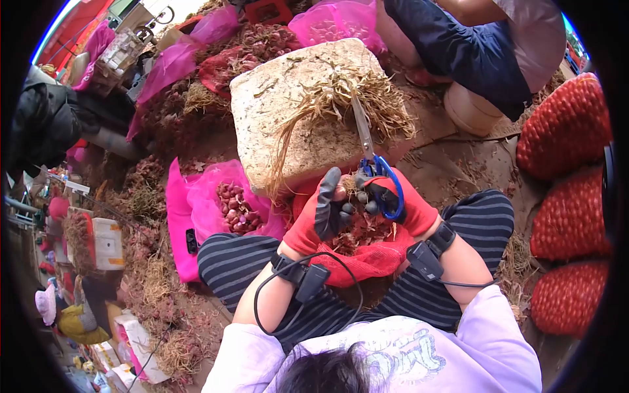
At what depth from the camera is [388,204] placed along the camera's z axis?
309 millimetres

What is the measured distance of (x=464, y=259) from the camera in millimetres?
250

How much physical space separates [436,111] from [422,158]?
27.9 centimetres

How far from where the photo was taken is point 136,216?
0.855 m

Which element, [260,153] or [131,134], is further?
[131,134]

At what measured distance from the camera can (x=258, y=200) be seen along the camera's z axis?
0.629m

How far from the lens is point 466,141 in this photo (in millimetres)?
724

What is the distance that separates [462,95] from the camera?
0.640m

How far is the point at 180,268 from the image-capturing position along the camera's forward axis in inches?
29.86

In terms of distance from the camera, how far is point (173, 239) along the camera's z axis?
0.777 m

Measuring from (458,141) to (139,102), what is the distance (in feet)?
5.881

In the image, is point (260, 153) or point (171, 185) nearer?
point (260, 153)

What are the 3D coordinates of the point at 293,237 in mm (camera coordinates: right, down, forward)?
(-31, 73, 320)

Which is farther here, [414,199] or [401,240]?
[401,240]

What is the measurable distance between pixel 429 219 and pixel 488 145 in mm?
888

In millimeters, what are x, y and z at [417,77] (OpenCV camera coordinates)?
(525, -572, 779)

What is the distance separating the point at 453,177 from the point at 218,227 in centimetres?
94.8

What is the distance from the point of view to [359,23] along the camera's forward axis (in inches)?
26.92

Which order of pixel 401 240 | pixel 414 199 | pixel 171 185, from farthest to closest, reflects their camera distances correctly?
pixel 171 185 → pixel 401 240 → pixel 414 199

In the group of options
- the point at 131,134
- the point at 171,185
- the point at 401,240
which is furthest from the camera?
the point at 131,134

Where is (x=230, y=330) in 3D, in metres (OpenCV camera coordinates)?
(-0.136, 0.231, 0.256)

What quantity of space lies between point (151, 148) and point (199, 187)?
88.1cm

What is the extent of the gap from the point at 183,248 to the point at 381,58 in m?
1.267
